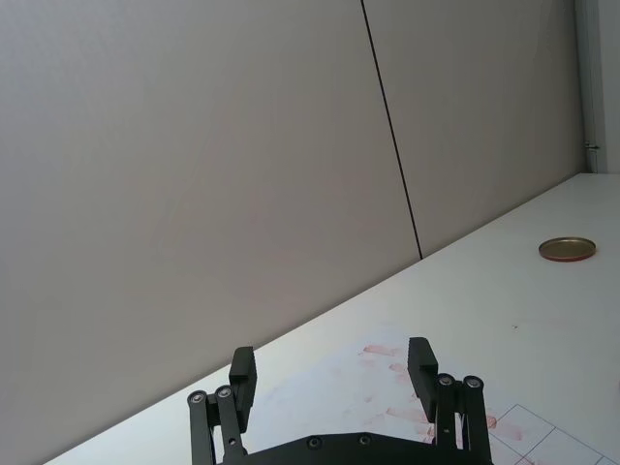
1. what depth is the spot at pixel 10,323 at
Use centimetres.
About 36.2cm
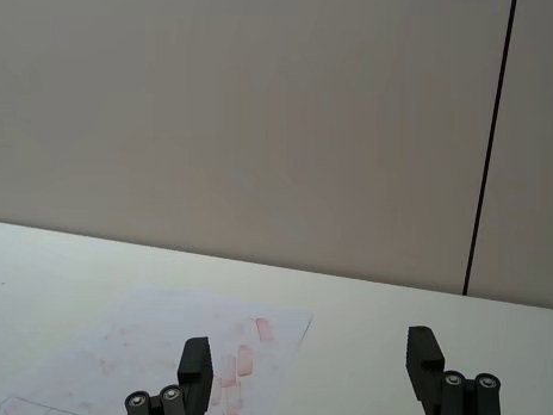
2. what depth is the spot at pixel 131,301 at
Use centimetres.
About 50.3cm
